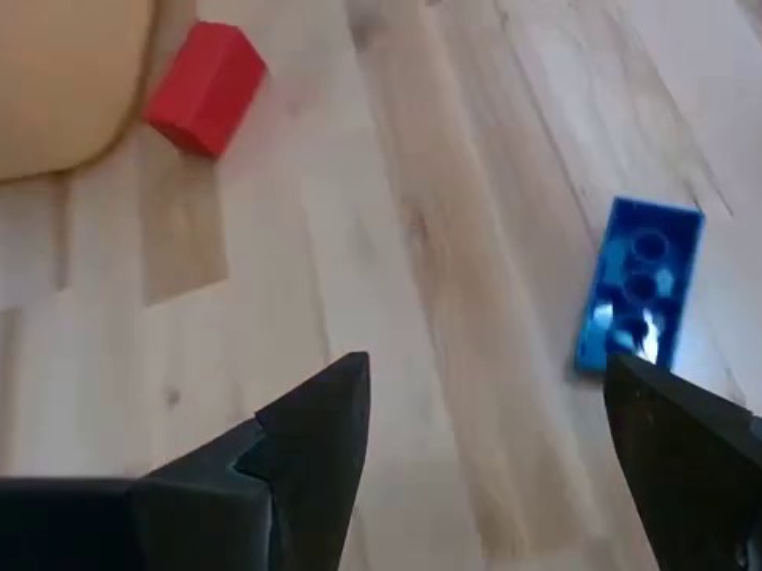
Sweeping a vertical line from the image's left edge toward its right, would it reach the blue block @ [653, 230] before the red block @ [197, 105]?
no

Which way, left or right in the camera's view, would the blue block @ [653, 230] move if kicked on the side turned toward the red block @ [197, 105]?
right

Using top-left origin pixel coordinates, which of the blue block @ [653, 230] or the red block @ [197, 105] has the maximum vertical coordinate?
the blue block

